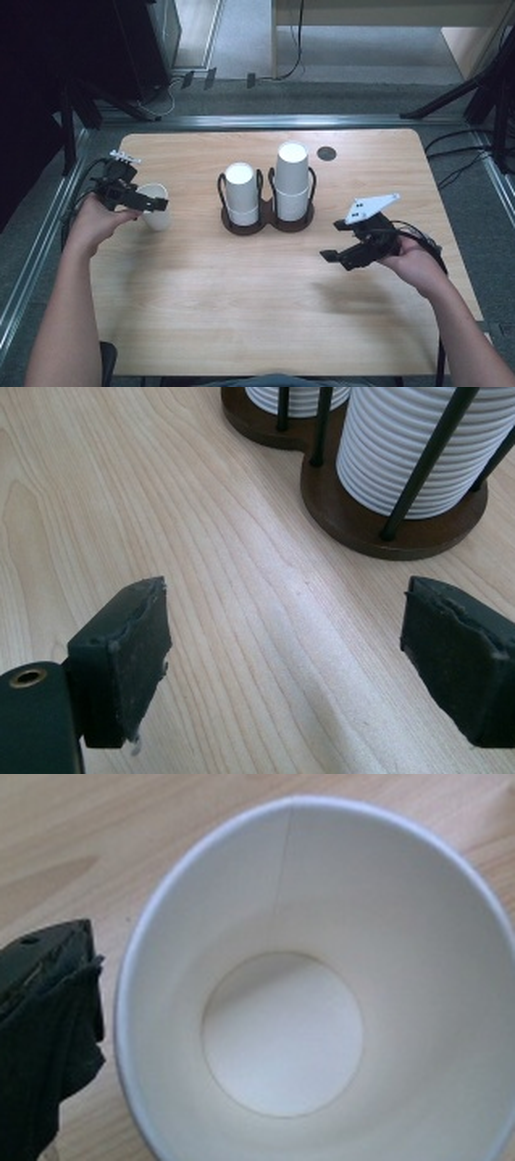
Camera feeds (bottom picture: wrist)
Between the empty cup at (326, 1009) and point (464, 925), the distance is 0.082 meters.
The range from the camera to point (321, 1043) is 0.180 meters.
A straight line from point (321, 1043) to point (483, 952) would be 0.085 meters long.
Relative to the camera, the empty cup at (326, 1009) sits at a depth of 0.182 meters.
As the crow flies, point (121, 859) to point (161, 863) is 0.014 meters.
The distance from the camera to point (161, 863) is 0.190 meters.
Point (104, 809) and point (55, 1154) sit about 0.116 meters from each other.
